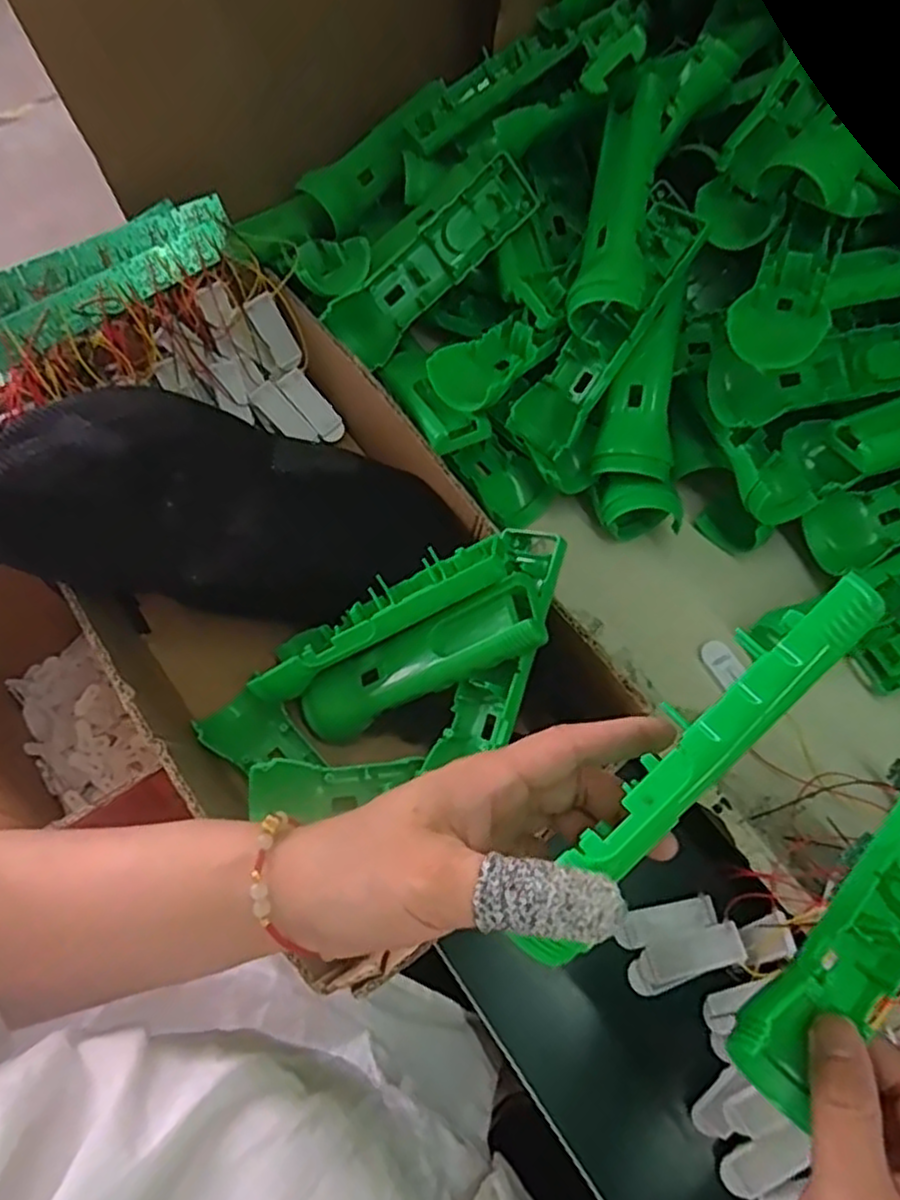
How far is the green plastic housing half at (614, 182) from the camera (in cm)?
43.9
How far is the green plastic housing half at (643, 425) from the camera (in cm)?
47.4
